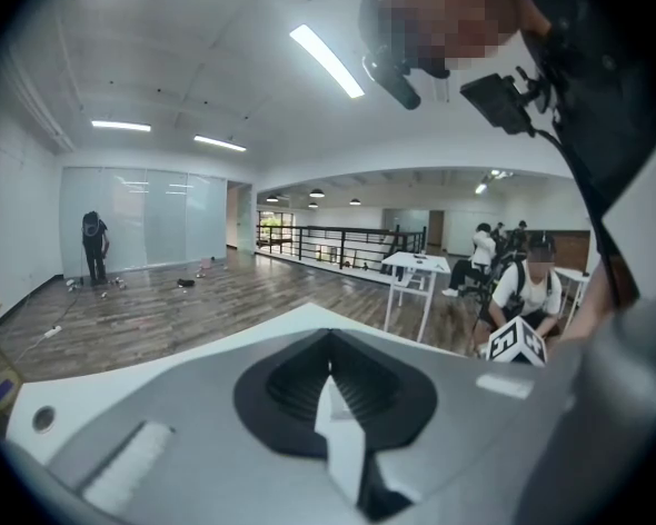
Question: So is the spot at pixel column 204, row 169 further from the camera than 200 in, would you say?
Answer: no

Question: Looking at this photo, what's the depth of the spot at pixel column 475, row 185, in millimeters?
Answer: approximately 3233 mm

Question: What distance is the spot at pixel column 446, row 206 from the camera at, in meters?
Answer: approximately 3.731 m

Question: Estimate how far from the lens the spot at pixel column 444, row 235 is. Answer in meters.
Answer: approximately 3.936 m

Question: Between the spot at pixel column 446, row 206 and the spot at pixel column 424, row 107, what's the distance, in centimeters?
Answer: approximately 260.2 cm

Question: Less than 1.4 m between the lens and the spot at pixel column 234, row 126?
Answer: no

